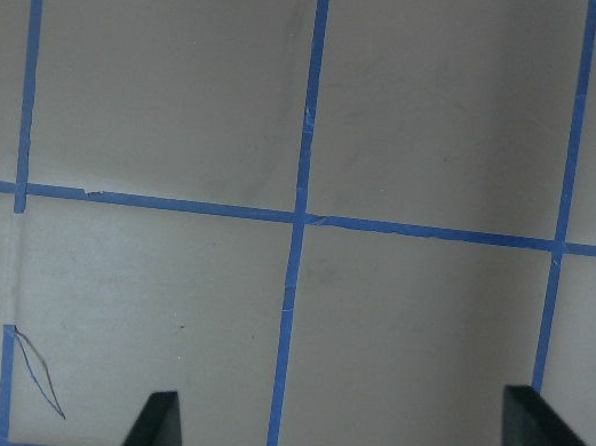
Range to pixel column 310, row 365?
49.1 centimeters

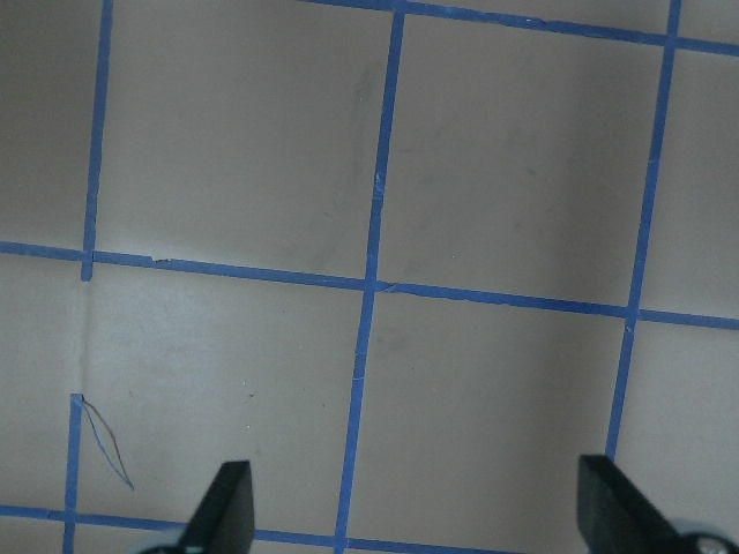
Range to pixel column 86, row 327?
47.0 centimeters

